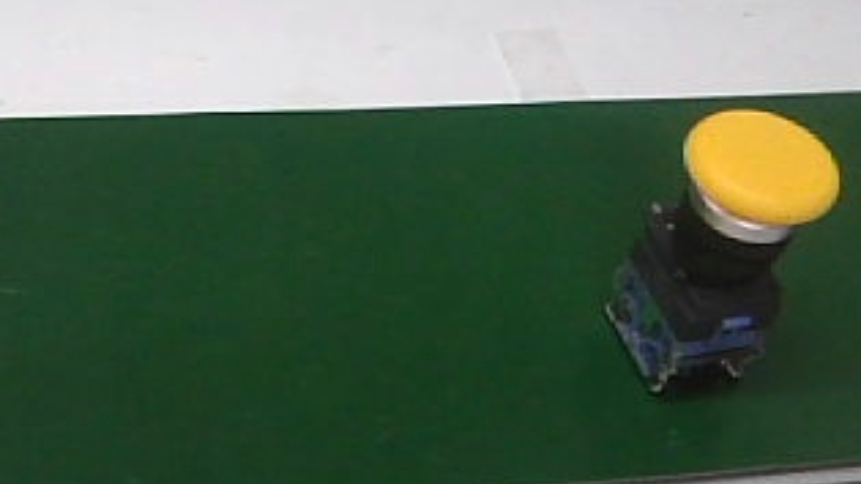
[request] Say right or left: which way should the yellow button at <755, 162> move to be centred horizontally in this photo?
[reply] left
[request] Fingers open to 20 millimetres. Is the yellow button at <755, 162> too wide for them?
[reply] yes
